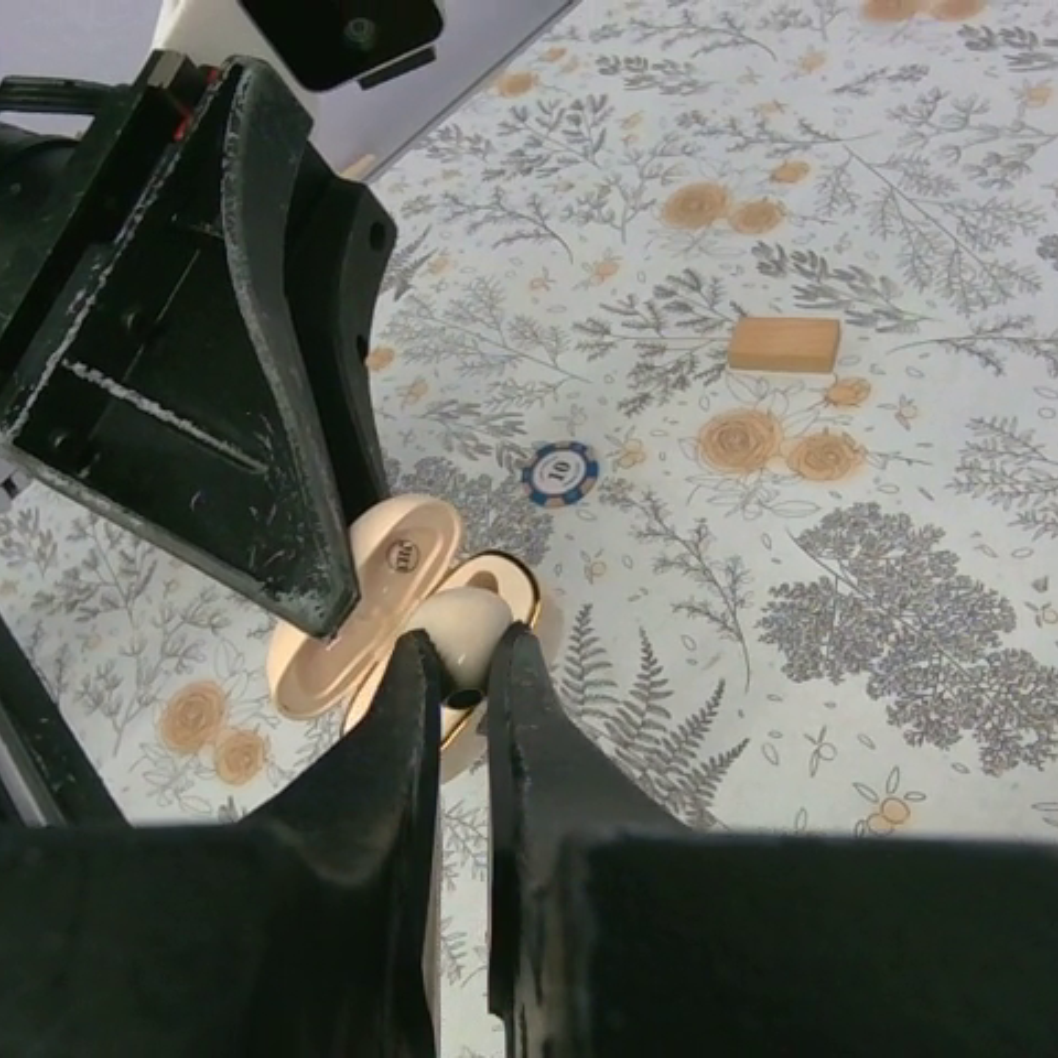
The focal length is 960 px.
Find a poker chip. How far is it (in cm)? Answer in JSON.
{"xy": [563, 468], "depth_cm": 48.6}
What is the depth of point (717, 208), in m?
0.55
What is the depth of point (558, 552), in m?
0.46
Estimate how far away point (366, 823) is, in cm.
7.7
